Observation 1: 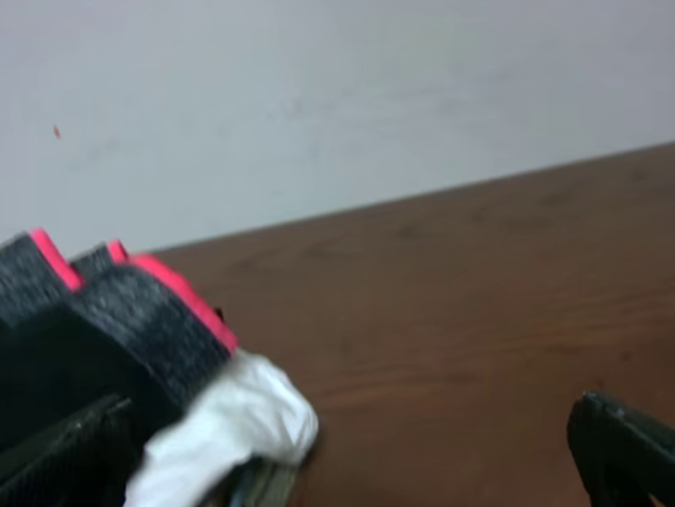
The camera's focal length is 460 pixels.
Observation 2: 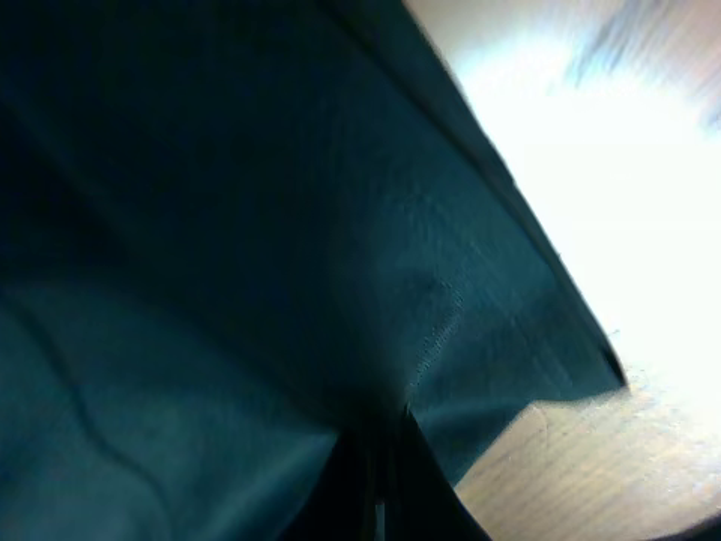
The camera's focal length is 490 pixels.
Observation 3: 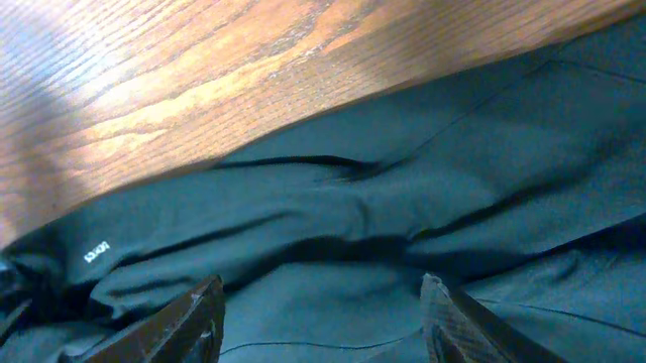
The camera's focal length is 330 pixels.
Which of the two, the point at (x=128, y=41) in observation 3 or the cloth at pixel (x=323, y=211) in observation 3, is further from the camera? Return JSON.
{"answer": "point at (x=128, y=41) in observation 3"}

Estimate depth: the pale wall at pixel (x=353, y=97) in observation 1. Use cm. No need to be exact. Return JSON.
{"answer_cm": 58}

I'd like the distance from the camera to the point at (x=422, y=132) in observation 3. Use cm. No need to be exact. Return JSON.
{"answer_cm": 19}

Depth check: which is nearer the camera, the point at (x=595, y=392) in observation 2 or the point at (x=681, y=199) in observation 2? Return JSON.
{"answer": "point at (x=681, y=199) in observation 2"}

